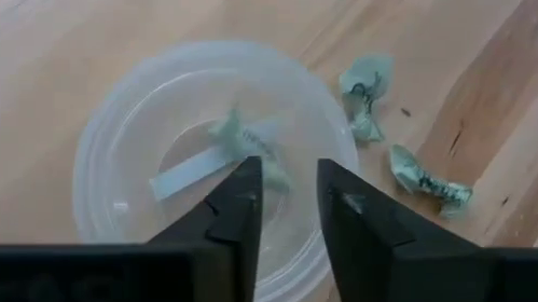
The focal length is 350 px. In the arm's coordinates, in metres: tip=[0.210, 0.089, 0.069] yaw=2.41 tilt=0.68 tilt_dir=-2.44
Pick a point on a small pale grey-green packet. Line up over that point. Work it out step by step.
Small pale grey-green packet: at (366, 79)
Spot straight below the gripper: (267, 199)
Gap right in the picture: about 0.057 m
Gap up in the picture: about 0.068 m
Picture right, in the arm's axes = (cos(yaw), sin(yaw)) = (cos(2.41), sin(2.41)) = (-0.744, 0.668)
Picture up, in the arm's axes = (-sin(yaw), cos(yaw)) = (-0.668, -0.744)
Move = gap right * picture right + gap up * picture up = 0.057 * (-0.744, 0.668) + 0.068 * (-0.668, -0.744) = (-0.088, -0.013) m
Goal = tip + move = (0.210, 0.089) + (-0.088, -0.013) = (0.122, 0.076) m
Distance to move = sqrt((-0.088)^2 + (-0.013)^2) = 0.089 m
Lined up before the move (within 0.02 m)? 0.089 >= 0.02, so no
